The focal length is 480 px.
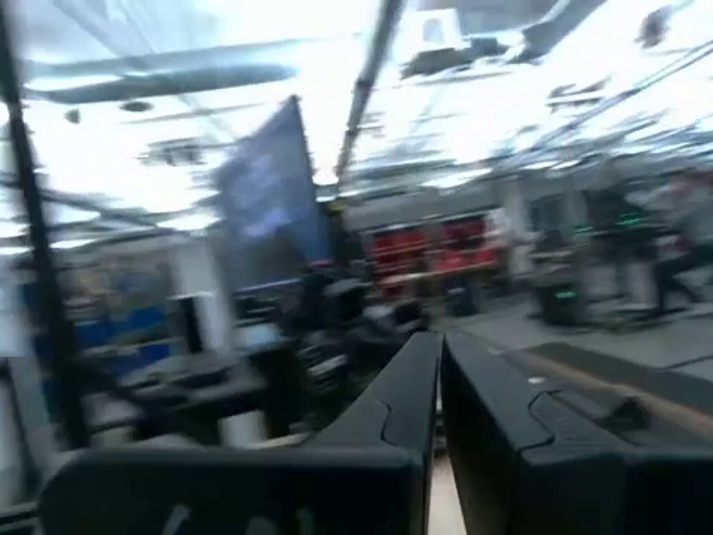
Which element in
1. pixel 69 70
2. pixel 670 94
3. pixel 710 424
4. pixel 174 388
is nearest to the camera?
pixel 174 388

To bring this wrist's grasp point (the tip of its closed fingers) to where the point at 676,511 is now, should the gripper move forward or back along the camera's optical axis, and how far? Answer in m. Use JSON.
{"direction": "back", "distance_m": 0.075}

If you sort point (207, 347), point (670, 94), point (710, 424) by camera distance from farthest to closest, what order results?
point (670, 94), point (710, 424), point (207, 347)

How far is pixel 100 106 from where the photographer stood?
462.4cm

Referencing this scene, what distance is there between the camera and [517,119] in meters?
5.102

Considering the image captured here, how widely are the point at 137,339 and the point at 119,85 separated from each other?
2.641 meters

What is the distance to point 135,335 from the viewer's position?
5483mm

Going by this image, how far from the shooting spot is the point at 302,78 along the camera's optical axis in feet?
15.212

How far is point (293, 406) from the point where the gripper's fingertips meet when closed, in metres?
1.150

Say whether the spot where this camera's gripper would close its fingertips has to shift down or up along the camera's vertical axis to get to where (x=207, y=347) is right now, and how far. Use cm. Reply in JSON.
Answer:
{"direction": "down", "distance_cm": 31.8}

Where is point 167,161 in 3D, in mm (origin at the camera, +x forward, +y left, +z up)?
(4926, 1856, 1050)

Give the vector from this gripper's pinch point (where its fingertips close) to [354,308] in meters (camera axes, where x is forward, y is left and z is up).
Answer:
(0.524, 0.020, -0.034)

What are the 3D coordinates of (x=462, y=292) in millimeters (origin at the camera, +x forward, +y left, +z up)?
(5664, -1270, -290)

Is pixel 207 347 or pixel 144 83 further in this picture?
pixel 144 83

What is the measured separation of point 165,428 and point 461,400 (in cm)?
76.9

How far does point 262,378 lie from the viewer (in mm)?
1196

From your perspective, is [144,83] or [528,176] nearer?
[144,83]

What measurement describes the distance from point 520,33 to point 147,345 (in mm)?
5083

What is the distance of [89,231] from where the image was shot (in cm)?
530.0

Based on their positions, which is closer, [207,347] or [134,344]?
[207,347]

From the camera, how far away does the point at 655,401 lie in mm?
2852

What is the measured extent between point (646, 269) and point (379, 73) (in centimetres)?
343.7

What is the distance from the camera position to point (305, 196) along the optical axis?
112.3 cm

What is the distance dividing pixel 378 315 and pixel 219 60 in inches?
175.35

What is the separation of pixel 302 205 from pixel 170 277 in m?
4.696

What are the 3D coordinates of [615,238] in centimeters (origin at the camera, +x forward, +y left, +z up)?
(510.9, -285.7, 32.0)

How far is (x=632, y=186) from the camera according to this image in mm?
5018
